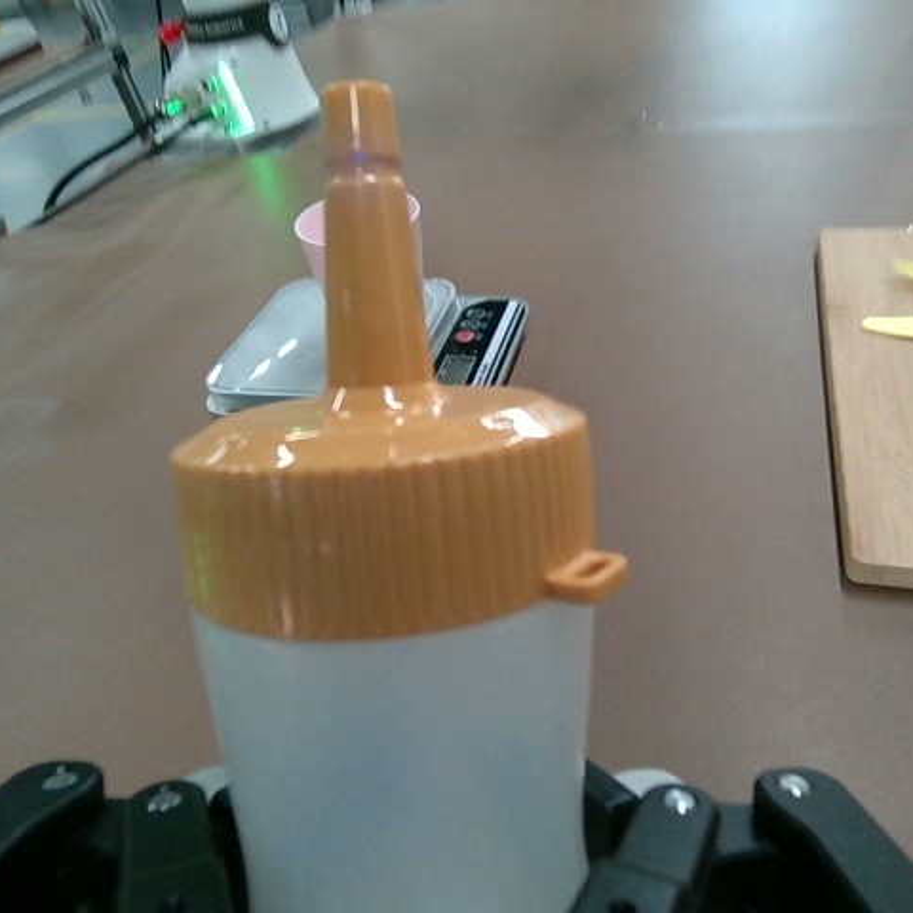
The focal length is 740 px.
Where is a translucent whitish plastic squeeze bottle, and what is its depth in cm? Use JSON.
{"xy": [394, 565], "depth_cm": 8.4}
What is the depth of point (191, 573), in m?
0.094
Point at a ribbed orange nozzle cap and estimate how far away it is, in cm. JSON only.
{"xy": [394, 505], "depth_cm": 8.2}
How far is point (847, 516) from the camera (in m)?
0.362
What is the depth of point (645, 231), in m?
0.638
